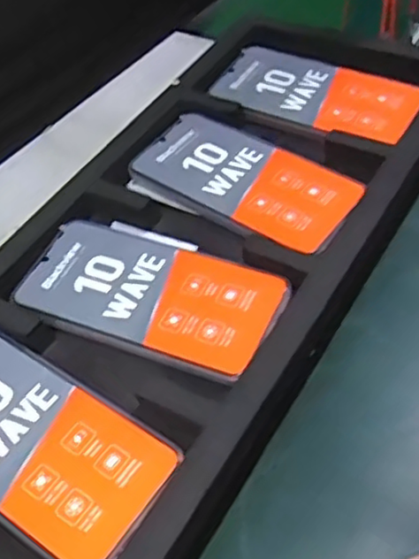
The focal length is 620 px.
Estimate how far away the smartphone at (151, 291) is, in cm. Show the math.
Opposite edges: (36, 263), (267, 333)
Real size across the line of sight ≈ 15.5 cm
Size in pixels = sqrt((267 - 36)^2 + (333 - 263)^2) = 241 px
Depth = focal length * real size / size in pixels = 620 * 15.5 / 241 = 39.9 cm
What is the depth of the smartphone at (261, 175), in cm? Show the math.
Opposite edges: (149, 144), (343, 221)
Real size across the line of sight ≈ 15.1 cm
Size in pixels = sqrt((343 - 149)^2 + (221 - 144)^2) = 209 px
Depth = focal length * real size / size in pixels = 620 * 15.1 / 209 = 44.8 cm
